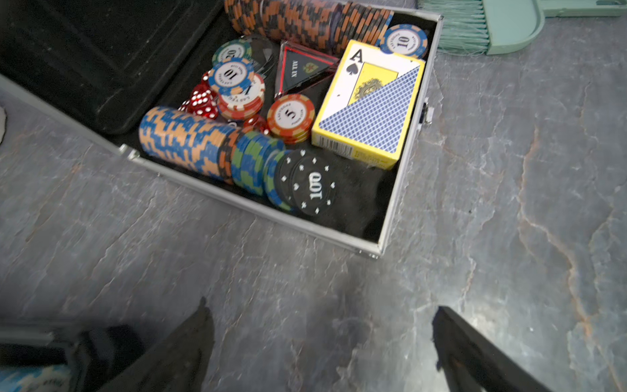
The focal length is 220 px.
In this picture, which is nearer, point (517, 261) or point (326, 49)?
point (517, 261)

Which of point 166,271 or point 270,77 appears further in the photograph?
point 270,77

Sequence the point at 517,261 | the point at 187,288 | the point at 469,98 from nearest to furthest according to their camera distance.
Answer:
1. the point at 517,261
2. the point at 187,288
3. the point at 469,98

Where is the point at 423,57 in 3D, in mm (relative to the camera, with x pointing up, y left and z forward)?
(108, -92, 185)

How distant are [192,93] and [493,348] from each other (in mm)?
243

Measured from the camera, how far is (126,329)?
0.480 feet

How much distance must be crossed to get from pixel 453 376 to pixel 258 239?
136mm

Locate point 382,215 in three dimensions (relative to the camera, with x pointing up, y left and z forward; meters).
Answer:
(-0.013, -0.047, 0.152)

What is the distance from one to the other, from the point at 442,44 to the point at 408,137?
12.8cm

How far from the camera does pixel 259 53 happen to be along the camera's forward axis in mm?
214

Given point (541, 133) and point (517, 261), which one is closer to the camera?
point (517, 261)

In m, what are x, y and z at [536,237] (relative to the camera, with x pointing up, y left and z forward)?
(-0.027, -0.152, 0.150)

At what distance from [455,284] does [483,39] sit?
0.680ft

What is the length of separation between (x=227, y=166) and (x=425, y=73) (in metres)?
0.16

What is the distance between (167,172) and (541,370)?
10.80 inches

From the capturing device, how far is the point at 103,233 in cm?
19.6

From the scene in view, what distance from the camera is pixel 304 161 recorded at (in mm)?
148

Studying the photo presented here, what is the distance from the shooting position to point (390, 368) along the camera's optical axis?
13.7 centimetres

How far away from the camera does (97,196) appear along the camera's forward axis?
0.692ft

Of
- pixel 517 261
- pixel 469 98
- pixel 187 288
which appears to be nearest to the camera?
pixel 517 261

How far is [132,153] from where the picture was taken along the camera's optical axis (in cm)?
18.0

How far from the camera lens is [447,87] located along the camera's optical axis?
20.0 centimetres

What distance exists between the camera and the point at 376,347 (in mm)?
142
